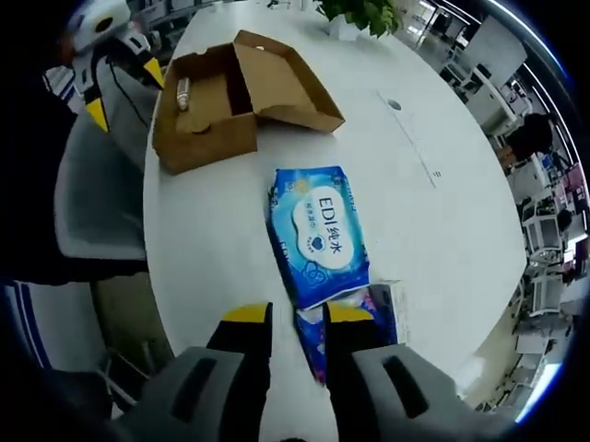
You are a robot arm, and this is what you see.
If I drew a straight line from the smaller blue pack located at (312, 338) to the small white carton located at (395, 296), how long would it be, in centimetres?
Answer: 11.7
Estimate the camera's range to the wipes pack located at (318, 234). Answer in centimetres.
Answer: 24.7
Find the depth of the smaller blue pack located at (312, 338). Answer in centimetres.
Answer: 20.4
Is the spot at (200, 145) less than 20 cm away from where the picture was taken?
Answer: No.
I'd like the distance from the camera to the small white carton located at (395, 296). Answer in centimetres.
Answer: 20.7
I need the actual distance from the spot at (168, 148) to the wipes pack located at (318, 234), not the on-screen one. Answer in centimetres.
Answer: 24.3
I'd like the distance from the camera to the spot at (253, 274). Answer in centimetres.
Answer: 25.7
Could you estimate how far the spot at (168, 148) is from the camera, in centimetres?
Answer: 22.0
